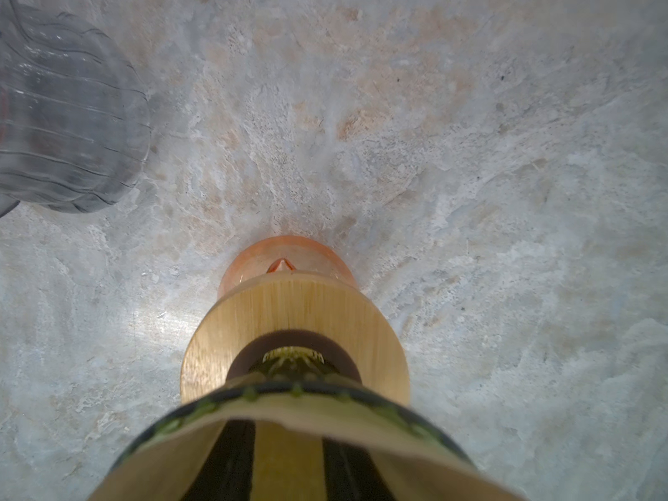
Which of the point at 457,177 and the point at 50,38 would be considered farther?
the point at 457,177

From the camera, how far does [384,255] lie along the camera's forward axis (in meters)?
0.219

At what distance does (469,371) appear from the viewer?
25.0 centimetres

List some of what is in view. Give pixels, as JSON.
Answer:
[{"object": "tan paper coffee filter", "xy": [169, 459]}, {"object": "orange glass carafe", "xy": [286, 256]}]

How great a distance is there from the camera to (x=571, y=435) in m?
0.274

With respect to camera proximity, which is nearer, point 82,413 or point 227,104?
point 227,104

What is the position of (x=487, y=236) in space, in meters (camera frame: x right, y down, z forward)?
(0.109, -0.010, 0.225)

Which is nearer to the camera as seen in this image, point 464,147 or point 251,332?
point 251,332

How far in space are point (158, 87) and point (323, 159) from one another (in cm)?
12.1

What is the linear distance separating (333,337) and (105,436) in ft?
0.866

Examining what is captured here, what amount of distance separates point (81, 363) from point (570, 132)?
0.403m

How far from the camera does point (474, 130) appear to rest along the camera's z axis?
0.677ft

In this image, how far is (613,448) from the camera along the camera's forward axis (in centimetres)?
28.1

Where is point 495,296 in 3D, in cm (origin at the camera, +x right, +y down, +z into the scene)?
(12.0, 3.3, 23.7)

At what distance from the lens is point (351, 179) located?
0.665 feet

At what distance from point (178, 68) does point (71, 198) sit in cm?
10.3

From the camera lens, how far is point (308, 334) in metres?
0.115

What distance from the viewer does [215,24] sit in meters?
0.170
